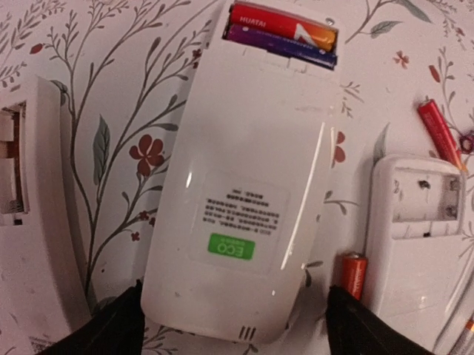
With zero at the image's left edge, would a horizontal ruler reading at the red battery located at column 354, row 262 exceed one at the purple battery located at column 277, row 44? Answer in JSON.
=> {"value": "yes"}
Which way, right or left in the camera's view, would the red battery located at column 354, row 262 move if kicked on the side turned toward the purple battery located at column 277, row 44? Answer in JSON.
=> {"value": "right"}
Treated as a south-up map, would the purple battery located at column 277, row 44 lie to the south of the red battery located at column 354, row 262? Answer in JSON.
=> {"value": "yes"}
